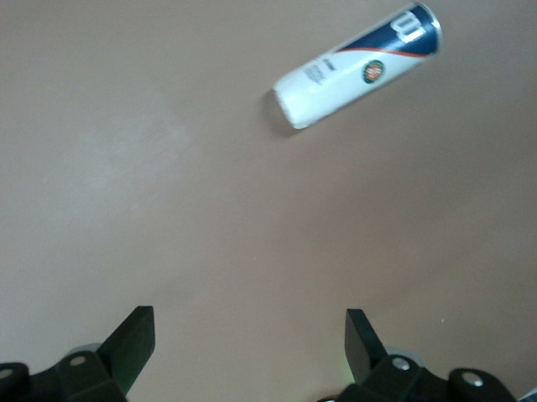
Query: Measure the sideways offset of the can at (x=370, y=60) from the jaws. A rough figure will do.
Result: Right by 14 centimeters.
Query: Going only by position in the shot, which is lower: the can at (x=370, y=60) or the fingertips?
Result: The fingertips.
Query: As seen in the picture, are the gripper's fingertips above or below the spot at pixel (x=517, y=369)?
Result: Above.
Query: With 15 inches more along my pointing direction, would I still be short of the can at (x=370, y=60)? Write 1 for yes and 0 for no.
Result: 0
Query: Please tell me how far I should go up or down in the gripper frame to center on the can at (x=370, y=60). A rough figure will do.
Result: Up by 22 centimeters.
